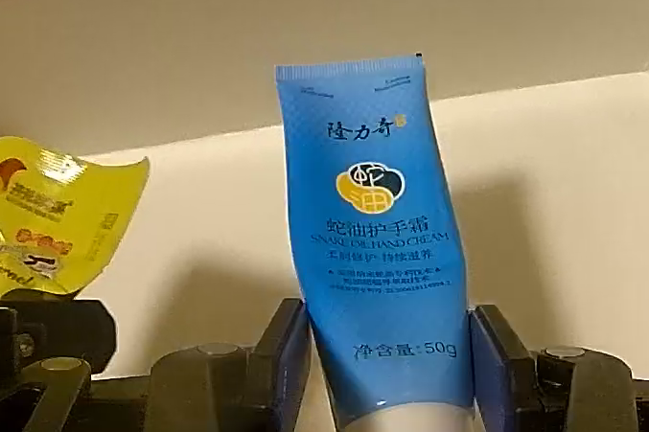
Would the NumPy slice img[:, img.shape[1] // 2:] include the yellow snack pouch? no
Numbering them 1 and 2 from the left in this photo, which gets number 1, the blue tube or the yellow snack pouch? the yellow snack pouch
